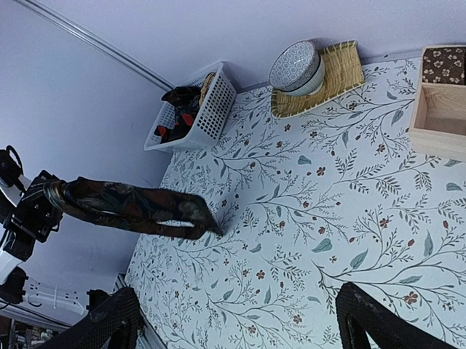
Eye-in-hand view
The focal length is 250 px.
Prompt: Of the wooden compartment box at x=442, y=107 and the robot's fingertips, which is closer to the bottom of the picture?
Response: the robot's fingertips

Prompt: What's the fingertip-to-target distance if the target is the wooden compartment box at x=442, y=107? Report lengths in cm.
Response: 35.3

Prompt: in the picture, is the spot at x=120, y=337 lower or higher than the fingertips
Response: lower

